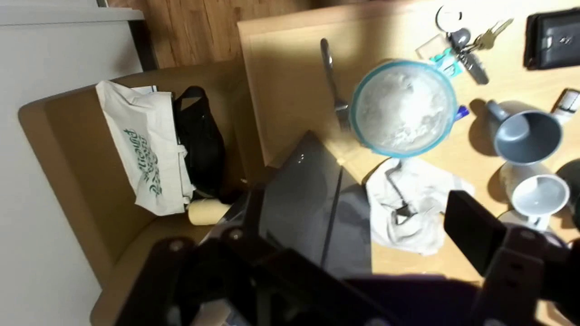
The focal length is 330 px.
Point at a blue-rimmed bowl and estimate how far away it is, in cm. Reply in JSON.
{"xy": [403, 108], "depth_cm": 53.4}
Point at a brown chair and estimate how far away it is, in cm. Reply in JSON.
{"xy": [81, 181], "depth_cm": 101.0}
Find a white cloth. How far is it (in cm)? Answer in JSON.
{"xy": [412, 203], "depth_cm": 62.4}
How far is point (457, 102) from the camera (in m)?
0.57
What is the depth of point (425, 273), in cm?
73.2
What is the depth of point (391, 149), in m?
0.55
